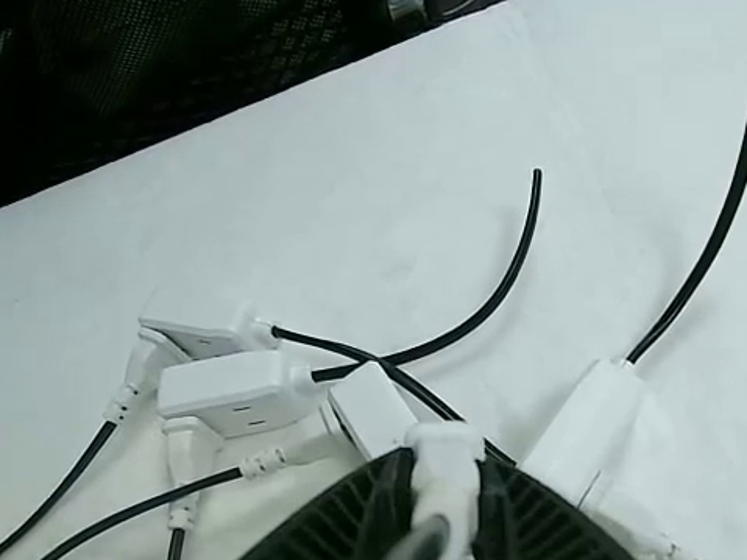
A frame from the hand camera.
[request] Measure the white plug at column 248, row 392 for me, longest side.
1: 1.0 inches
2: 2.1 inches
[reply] 2: 2.1 inches
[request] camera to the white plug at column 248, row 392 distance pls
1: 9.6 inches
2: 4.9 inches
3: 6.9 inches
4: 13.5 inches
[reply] 1: 9.6 inches
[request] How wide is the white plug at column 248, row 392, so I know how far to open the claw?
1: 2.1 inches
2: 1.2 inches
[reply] 2: 1.2 inches
